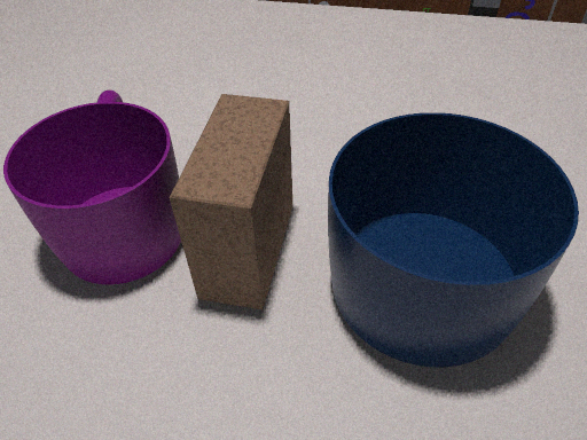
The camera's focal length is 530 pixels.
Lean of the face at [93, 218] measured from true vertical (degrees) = 1
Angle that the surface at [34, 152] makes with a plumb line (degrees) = 1
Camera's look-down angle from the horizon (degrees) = 48
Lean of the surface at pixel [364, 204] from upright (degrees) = 5
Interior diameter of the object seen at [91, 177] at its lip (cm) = 7
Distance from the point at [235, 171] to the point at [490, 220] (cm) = 14
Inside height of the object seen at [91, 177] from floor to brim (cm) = 5
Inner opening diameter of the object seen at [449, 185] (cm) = 9
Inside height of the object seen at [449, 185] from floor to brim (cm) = 6
